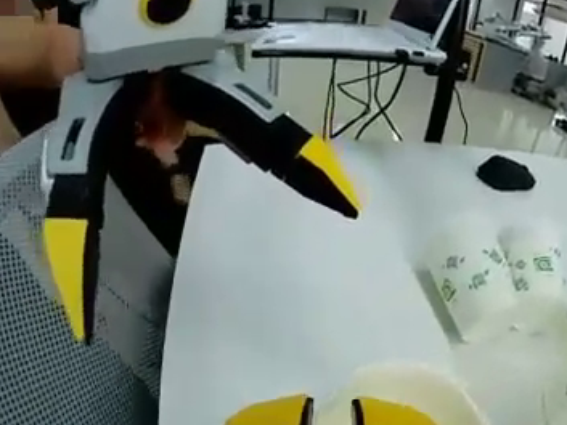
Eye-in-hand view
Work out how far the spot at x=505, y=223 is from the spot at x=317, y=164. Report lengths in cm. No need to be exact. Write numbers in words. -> thirty-one centimetres
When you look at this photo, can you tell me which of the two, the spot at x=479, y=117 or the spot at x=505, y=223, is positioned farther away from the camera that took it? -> the spot at x=479, y=117
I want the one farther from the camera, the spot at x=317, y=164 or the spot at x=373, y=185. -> the spot at x=373, y=185
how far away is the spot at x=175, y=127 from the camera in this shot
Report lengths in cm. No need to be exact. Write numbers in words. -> nineteen centimetres
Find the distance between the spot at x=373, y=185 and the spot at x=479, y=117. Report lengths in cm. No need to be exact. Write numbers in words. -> three hundred eighteen centimetres
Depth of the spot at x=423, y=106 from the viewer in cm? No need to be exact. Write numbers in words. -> two hundred eighty-five centimetres
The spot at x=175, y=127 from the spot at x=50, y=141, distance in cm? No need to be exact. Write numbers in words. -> eight centimetres
